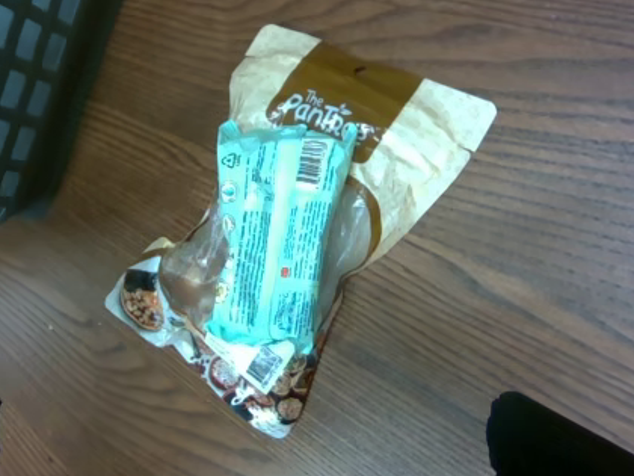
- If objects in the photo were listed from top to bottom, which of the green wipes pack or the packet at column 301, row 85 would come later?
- The green wipes pack
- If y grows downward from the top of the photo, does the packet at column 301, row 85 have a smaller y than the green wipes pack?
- Yes
